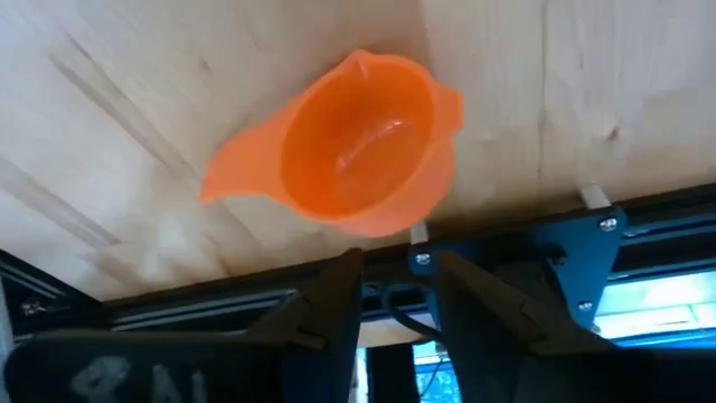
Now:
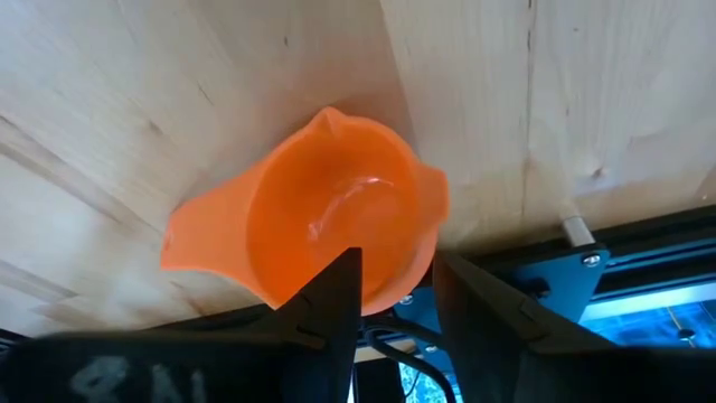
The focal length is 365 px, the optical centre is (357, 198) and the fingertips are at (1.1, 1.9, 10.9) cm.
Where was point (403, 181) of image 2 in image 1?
[424, 116]
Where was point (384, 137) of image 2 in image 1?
[408, 70]
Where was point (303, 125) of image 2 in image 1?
[337, 65]
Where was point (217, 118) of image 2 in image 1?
[261, 58]
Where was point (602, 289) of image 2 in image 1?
[620, 266]
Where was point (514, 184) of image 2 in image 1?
[531, 143]
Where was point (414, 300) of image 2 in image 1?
[431, 261]
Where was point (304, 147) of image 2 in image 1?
[336, 85]
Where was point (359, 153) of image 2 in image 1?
[385, 92]
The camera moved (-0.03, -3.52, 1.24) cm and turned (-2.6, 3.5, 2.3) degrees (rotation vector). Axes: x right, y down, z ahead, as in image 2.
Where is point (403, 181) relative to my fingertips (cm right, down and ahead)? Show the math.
Match in image 1: (424, 116)
Lens distortion: small
Corrected for the turn = (424, 116) rotated by (2.6, -3.5, -2.3) degrees = (398, 97)
Parallax in y = 97 - 181 = -84 px
Pixels from centre = 97 - 198 = -101 px
Depth = (focal length * move down - pixels from centre * move ahead) / parallax = (365 * (-3.52) - (-101) * 1.24) / (-84) = (-1284.8 - (-125.24)) / (-84) = -1159.56 / (-84) = 13.8 cm
Right of the camera = (x - centre x) * depth / focal length = (403 - 357) * 13.8 / 365 = 1.7 cm
Down from the camera = (y - centre y) * depth / focal length = (181 - 198) * 13.8 / 365 = -0.6 cm
From the fingertips = (right, down, depth) - fingertips = (1.7, -0.6, 13.8) - (1.1, 1.9, 10.9) = (0.6, -2.5, 2.9) cm
Would closing now pinch that exact spot? no
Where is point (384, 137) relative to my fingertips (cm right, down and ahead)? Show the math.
Match in image 1: (408, 70)
Lens distortion: small
Corrected for the turn = (408, 70) rotated by (2.6, -3.5, -2.3) degrees = (381, 50)
Parallax in y = 50 - 137 = -87 px
Pixels from centre = 50 - 198 = -148 px
Depth = (focal length * move down - pixels from centre * move ahead) / parallax = (365 * (-3.52) - (-148) * 1.24) / (-87) = (-1284.8 - (-183.52)) / (-87) = -1101.28 / (-87) = 12.7 cm
Right of the camera = (x - centre x) * depth / focal length = (384 - 357) * 12.7 / 365 = 0.9 cm
Down from the camera = (y - centre y) * depth / focal length = (137 - 198) * 12.7 / 365 = -2.1 cm
From the fingertips = (right, down, depth) - fingertips = (0.9, -2.1, 12.7) - (1.1, 1.9, 10.9) = (-0.2, -4.0, 1.8) cm
Would closing now pinch that exact spot? no
